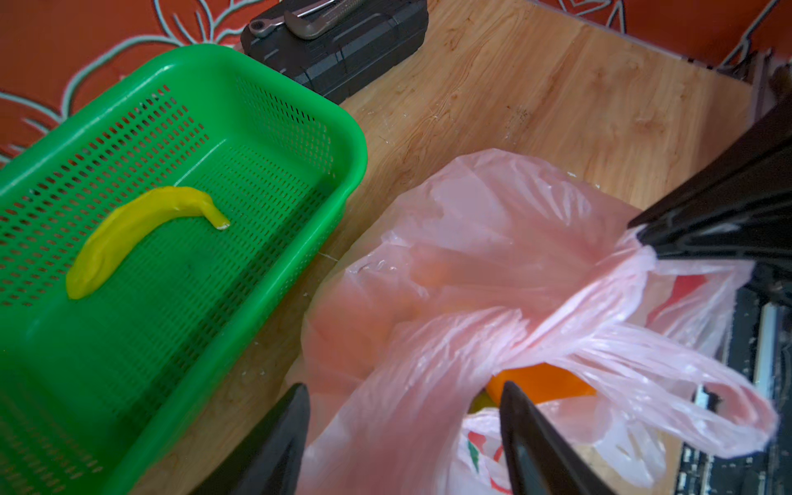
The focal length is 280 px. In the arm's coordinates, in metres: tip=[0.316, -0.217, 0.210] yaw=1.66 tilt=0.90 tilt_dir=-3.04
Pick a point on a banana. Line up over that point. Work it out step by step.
Banana: at (166, 203)
Where the gripper would land: (400, 396)
Gap right in the picture: about -0.258 m
Gap up in the picture: about 0.169 m
Picture right, in the arm's axes = (cos(yaw), sin(yaw)) = (cos(1.66), sin(1.66)) = (-0.089, 0.996)
Picture up, in the arm's axes = (-sin(yaw), cos(yaw)) = (-0.996, -0.089)
Move = gap right * picture right + gap up * picture up = -0.258 * (-0.089, 0.996) + 0.169 * (-0.996, -0.089) = (-0.145, -0.272) m
New position = tip + move = (0.316, -0.217) + (-0.145, -0.272) = (0.171, -0.489) m
Distance to move = sqrt((-0.145)^2 + (-0.272)^2) = 0.308 m
Already lined up (within 0.02 m)? 0.308 >= 0.02, so no
